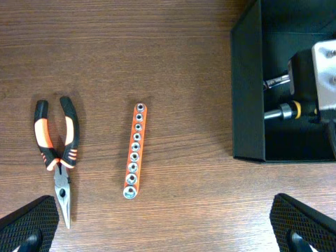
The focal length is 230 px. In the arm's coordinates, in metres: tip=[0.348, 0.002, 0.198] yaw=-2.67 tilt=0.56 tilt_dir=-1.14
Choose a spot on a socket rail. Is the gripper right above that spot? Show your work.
Socket rail: pixel (134, 150)
Where the gripper would land: (160, 168)
Gap right in the picture: about -0.032 m
Gap up in the picture: about 0.023 m
Picture right, in the arm's axes = (cos(yaw), sin(yaw)) = (cos(-2.67), sin(-2.67)) = (-0.891, -0.454)
Picture up, in the arm's axes = (-sin(yaw), cos(yaw)) = (0.454, -0.891)
Move = gap right * picture right + gap up * picture up = -0.032 * (-0.891, -0.454) + 0.023 * (0.454, -0.891) = (0.039, -0.006) m
New position = tip + move = (0.348, 0.002) + (0.039, -0.006) = (0.387, -0.004) m
Distance to move = sqrt(0.039^2 + (-0.006)^2) = 0.039 m
Lined up (within 0.02 m)? 0.039 >= 0.02, so no
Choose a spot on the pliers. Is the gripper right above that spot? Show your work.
Pliers: pixel (57, 157)
Where the gripper would land: (160, 168)
Gap right in the picture: about -0.131 m
Gap up in the picture: about 0.013 m
Picture right, in the arm's axes = (cos(yaw), sin(yaw)) = (cos(-2.67), sin(-2.67)) = (-0.891, -0.454)
Picture up, in the arm's axes = (-sin(yaw), cos(yaw)) = (0.454, -0.891)
Move = gap right * picture right + gap up * picture up = -0.131 * (-0.891, -0.454) + 0.013 * (0.454, -0.891) = (0.123, 0.048) m
New position = tip + move = (0.348, 0.002) + (0.123, 0.048) = (0.471, 0.050) m
Distance to move = sqrt(0.123^2 + 0.048^2) = 0.132 m
Lined up (within 0.02 m)? 0.132 >= 0.02, so no
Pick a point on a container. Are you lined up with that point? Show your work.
Container: pixel (248, 84)
Where the gripper would land: (160, 168)
Gap right in the picture: about 0.100 m
Gap up in the picture: about 0.102 m
Picture right, in the arm's axes = (cos(yaw), sin(yaw)) = (cos(-2.67), sin(-2.67)) = (-0.891, -0.454)
Picture up, in the arm's axes = (-sin(yaw), cos(yaw)) = (0.454, -0.891)
Move = gap right * picture right + gap up * picture up = 0.100 * (-0.891, -0.454) + 0.102 * (0.454, -0.891) = (-0.043, -0.136) m
New position = tip + move = (0.348, 0.002) + (-0.043, -0.136) = (0.305, -0.134) m
Distance to move = sqrt((-0.043)^2 + (-0.136)^2) = 0.143 m
Lined up (within 0.02 m)? 0.143 >= 0.02, so no
